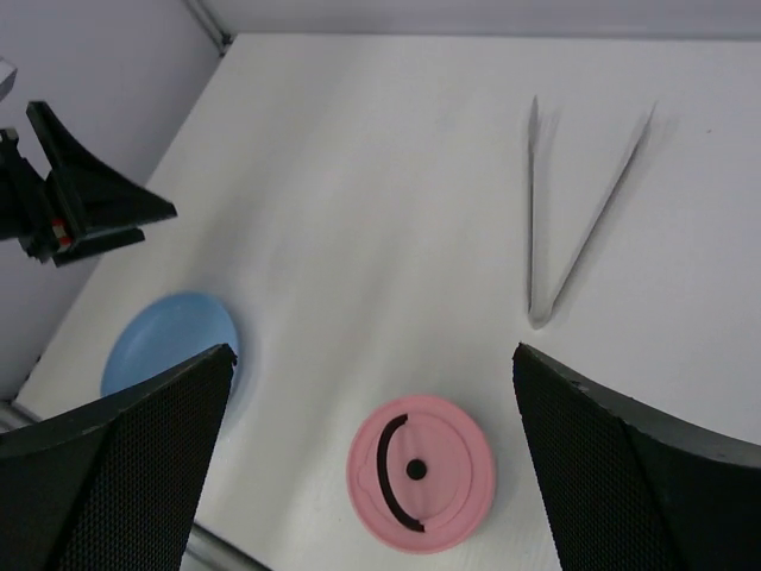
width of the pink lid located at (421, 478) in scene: 4.8 in
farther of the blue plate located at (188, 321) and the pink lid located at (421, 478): the blue plate
